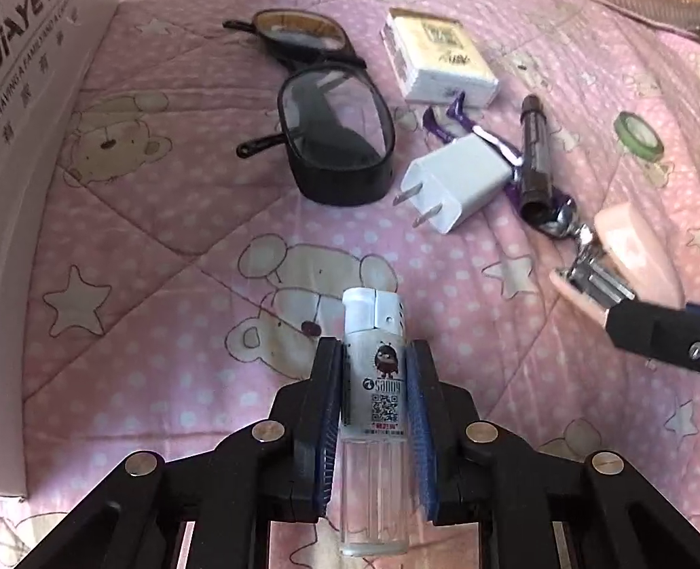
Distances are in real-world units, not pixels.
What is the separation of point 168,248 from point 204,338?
38mm

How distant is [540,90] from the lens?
25.7cm

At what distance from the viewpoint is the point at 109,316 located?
0.129 m

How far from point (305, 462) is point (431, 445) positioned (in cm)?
2.5

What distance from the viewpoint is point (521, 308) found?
0.546 ft

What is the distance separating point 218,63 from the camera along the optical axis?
0.654 feet

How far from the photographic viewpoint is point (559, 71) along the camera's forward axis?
11.10 inches

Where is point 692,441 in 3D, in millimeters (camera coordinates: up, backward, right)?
(-86, -149, 171)

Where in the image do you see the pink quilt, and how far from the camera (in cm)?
(171,235), 14.9 cm

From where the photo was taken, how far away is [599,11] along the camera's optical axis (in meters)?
0.411

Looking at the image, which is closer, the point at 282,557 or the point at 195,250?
the point at 282,557

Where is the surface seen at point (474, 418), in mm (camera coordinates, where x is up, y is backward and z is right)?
(-30, -88, 27)

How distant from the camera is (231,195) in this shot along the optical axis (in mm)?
162

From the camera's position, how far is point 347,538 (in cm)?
10.4

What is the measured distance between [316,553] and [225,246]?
0.112 m

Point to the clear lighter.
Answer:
(375, 404)

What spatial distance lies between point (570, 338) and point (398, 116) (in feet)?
0.458

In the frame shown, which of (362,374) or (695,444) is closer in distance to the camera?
(362,374)

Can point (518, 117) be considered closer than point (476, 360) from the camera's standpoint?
No
